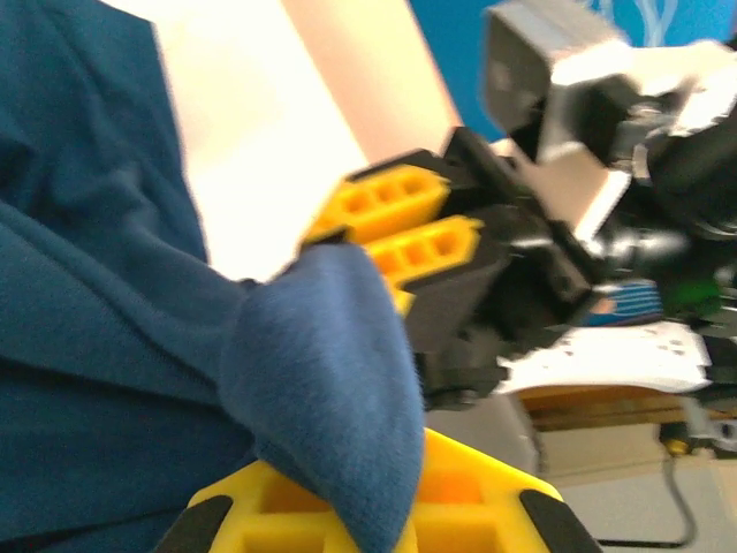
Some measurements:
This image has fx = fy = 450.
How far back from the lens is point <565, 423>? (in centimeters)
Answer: around 106.9 cm
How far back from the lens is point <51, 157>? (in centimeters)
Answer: around 26.6 cm
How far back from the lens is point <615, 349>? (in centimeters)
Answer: around 42.0 cm
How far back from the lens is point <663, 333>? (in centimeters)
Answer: around 43.1 cm
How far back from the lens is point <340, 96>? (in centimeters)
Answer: around 67.4 cm
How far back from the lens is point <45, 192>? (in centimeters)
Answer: around 26.2 cm
